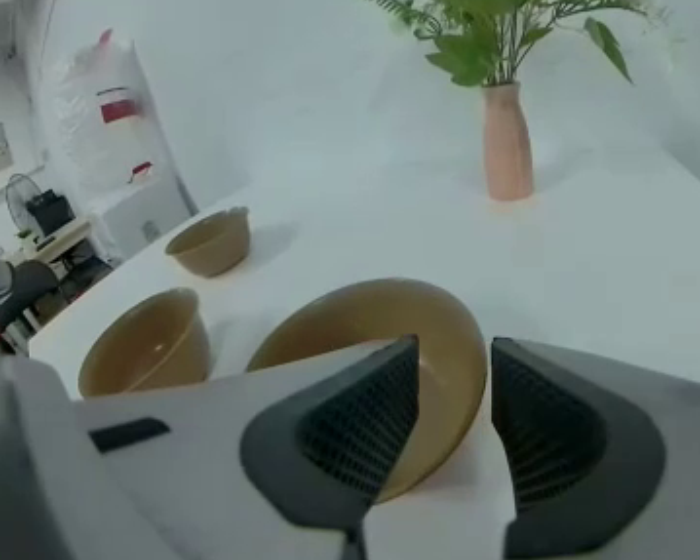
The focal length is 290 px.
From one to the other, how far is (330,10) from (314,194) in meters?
0.323

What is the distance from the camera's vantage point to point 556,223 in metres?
0.229

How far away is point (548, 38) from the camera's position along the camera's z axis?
0.780 ft

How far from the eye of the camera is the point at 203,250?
0.351m

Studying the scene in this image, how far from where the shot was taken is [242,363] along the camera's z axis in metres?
0.249

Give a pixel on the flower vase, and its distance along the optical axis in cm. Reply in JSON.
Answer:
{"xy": [507, 141], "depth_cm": 24.7}

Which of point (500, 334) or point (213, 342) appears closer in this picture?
point (500, 334)

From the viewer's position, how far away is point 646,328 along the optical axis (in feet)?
0.401

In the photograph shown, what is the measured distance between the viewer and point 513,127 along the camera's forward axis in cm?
23.7

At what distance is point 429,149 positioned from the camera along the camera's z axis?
0.454 meters

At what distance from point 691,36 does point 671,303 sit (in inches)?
15.14

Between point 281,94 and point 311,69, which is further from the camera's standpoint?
point 281,94

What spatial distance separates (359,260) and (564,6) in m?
0.295

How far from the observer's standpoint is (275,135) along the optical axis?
63.2 cm

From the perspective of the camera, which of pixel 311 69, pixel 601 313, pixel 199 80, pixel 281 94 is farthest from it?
pixel 199 80

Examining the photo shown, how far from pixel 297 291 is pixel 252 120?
537 millimetres

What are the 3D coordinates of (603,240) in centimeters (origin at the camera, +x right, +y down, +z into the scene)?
(20.9, -2.2, 18.6)

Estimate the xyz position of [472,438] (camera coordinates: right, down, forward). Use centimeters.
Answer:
(5.6, 8.3, 13.9)
